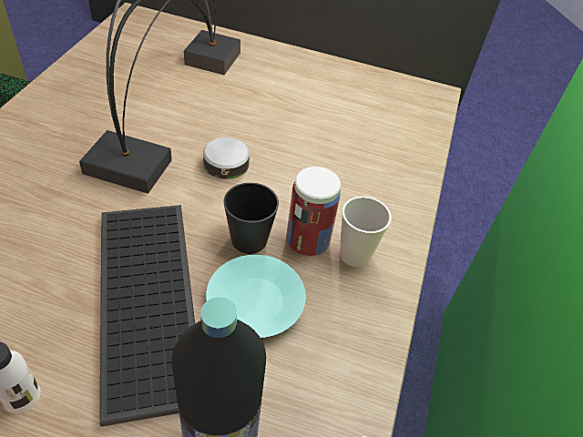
The range from the camera to the keyboard at <141, 311> is 785mm.
The range from the camera to the plate at <260, 292> is 841mm.
The range from the camera to the cup at <366, 219> is 891mm.
The range from the camera to the spot at <219, 338> is 459mm.
